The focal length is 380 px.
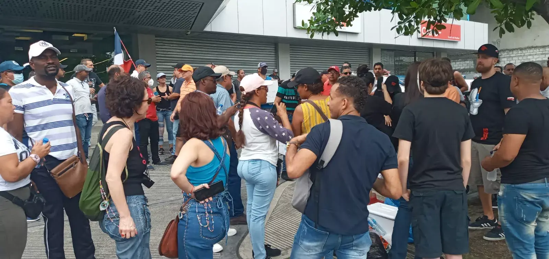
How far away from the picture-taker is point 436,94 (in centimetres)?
282

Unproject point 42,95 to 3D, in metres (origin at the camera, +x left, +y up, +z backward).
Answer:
(2.04, 0.30, -3.33)

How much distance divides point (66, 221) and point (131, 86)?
3439 mm

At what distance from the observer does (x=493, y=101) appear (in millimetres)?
4531

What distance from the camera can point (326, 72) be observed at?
7523 mm

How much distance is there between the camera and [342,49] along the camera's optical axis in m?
18.4

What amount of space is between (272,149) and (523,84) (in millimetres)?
2227

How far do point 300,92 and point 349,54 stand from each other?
1554 cm

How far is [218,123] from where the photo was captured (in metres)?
2.83

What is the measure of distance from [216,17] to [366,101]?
37.4 ft

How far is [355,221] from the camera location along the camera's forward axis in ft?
7.81

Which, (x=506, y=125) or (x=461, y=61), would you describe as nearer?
(x=506, y=125)

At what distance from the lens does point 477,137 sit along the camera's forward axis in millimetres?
4734

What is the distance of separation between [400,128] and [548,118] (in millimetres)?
1278

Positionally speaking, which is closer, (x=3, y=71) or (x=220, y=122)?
(x=220, y=122)

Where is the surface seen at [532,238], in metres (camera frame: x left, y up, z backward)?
(-2.07, -0.87, -3.04)

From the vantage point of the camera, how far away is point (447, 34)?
19859 mm

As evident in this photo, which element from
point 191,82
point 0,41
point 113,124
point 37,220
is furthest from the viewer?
point 0,41

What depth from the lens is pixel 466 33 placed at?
2105 cm

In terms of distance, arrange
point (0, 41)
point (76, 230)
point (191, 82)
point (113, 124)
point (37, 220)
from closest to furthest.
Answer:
point (113, 124) → point (76, 230) → point (37, 220) → point (191, 82) → point (0, 41)

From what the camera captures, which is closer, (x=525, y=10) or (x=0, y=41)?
(x=525, y=10)

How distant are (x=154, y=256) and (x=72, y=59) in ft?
33.5

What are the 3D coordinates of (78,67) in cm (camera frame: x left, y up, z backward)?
(380, 120, -732)
